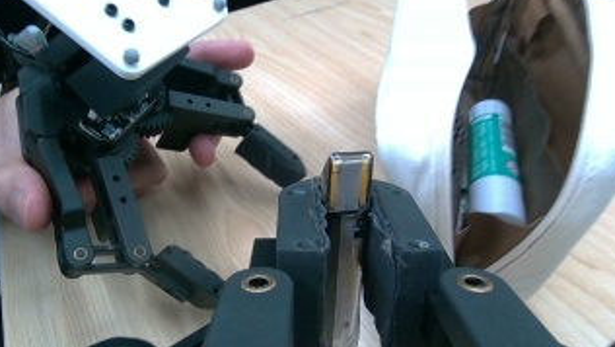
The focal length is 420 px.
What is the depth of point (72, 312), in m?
0.212
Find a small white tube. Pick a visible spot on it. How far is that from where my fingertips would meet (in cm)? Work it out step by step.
Where the fingertips would meet: pixel (340, 215), depth ≈ 11.2 cm
Small white tube: pixel (489, 156), depth ≈ 21.9 cm
Forward = object depth - fingertip depth = 21.9 - 11.2 = 10.7 cm
Right of the fingertips ≈ 8.6 cm
Down from the fingertips ≈ -2.4 cm
Total distance = √(forward² + right² + down²) = √(10.7² + 8.6² + (-2.4)²) = 13.9 cm
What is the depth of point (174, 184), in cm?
28.2
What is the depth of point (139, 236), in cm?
17.7
